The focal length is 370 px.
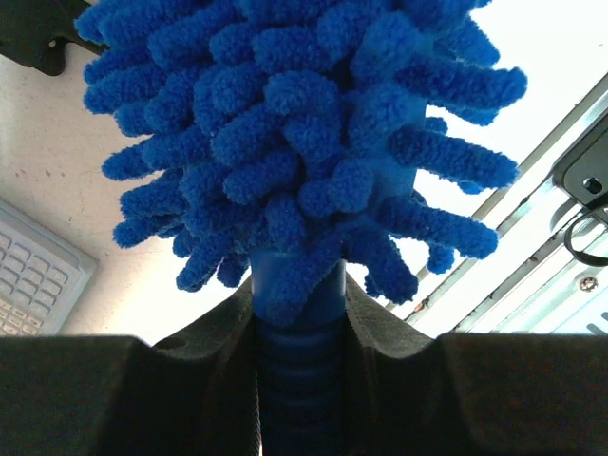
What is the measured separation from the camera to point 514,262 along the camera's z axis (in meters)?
0.22

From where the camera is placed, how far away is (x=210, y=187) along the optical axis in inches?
3.14

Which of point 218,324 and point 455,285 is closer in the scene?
point 218,324

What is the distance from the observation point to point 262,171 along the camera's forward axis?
0.08 m

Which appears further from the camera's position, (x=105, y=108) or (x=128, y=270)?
(x=128, y=270)

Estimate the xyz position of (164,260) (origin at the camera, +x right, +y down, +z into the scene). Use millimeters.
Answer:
(-90, 21, 241)

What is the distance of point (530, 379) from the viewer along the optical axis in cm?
3.4

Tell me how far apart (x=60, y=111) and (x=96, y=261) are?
9.5cm

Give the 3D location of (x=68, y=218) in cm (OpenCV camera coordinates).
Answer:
(-15.0, -0.6, 23.5)

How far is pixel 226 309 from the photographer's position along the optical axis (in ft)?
0.33

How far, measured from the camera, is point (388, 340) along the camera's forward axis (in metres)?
0.08

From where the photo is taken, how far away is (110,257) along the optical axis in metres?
0.24

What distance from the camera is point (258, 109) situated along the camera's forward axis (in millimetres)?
74

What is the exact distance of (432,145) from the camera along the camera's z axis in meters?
0.07

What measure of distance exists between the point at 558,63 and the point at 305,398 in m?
0.20

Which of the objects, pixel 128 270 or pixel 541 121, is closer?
pixel 541 121

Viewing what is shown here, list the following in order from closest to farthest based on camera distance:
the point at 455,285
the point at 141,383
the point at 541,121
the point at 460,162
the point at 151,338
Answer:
the point at 141,383, the point at 460,162, the point at 541,121, the point at 455,285, the point at 151,338

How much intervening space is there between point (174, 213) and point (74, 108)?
16.9cm

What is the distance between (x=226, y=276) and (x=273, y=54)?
2.32 inches

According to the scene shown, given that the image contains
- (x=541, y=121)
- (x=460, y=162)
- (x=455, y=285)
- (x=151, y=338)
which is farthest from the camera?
(x=151, y=338)

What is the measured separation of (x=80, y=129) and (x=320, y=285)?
0.639 feet

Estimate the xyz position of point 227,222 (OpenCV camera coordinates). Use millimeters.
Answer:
(-17, -1, 84)

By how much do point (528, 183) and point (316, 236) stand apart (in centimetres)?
17.5
